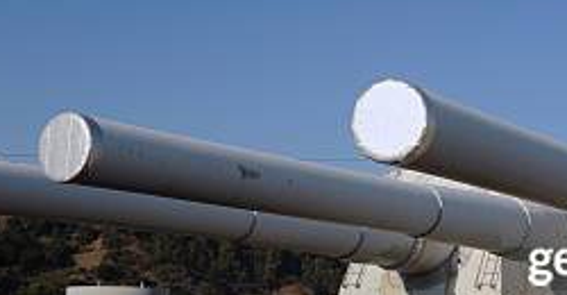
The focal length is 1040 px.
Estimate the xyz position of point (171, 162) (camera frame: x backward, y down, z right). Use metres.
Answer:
(-7.49, 0.11, -0.79)

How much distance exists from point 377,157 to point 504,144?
3.50ft

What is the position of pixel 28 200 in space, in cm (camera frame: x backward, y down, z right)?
(-1158, 58, -275)

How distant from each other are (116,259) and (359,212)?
204 feet

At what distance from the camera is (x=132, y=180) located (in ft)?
24.1

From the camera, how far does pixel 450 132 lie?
617cm

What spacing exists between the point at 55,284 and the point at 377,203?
171 feet

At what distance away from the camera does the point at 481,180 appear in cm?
684

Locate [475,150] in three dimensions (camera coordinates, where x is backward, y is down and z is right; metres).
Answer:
(-6.47, 0.02, 1.20)

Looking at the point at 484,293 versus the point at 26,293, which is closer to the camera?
the point at 484,293

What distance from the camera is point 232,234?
1473 centimetres

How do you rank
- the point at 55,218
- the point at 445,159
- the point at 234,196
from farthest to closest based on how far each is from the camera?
the point at 55,218, the point at 234,196, the point at 445,159

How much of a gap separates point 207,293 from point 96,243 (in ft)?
33.2

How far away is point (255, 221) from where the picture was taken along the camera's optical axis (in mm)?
14857

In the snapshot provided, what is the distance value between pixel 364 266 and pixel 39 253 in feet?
165

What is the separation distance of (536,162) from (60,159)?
323 centimetres

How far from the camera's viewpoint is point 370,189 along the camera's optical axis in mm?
10622

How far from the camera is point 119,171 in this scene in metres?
7.16

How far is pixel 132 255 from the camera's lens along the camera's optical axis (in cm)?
7377

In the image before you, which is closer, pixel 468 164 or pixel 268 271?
pixel 468 164

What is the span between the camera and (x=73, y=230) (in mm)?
76198

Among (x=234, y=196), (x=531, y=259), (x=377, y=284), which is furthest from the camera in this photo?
(x=377, y=284)

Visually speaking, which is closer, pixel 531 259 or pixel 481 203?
pixel 481 203
